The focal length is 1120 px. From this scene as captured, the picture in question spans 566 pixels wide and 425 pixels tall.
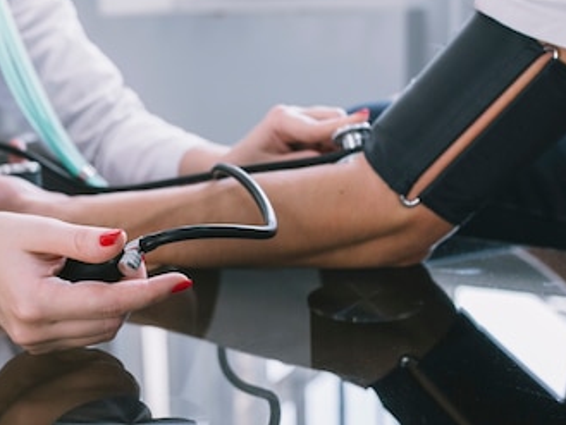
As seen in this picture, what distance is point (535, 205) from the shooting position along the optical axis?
1.23m

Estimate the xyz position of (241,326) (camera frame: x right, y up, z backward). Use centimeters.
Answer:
(-3, -7, -74)

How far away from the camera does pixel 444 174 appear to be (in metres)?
0.84

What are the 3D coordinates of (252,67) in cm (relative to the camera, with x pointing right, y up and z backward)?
(-6, 30, -230)

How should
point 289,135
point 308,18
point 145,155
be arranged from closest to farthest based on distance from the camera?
point 289,135
point 145,155
point 308,18

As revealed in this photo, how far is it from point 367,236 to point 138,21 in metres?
1.60

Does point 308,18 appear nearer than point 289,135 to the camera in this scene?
No

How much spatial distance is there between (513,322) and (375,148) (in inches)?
8.2

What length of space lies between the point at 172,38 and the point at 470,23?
1571 mm

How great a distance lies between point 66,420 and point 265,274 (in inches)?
12.3

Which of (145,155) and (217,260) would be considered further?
(145,155)

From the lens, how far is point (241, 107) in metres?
2.32

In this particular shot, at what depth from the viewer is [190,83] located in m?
2.36

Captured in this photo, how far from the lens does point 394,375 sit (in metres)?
0.63

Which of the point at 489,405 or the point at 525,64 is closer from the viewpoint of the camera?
the point at 489,405

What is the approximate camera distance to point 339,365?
25.6 inches

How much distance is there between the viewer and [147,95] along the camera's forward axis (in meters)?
2.38

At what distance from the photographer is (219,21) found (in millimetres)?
2305

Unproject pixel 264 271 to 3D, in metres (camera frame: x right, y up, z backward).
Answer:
(-0.01, -0.05, -0.87)

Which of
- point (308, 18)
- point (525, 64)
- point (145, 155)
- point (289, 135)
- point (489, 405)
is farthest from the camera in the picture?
point (308, 18)

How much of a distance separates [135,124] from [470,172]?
0.54 metres

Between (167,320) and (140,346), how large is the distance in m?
0.06

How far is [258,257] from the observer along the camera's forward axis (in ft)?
2.83
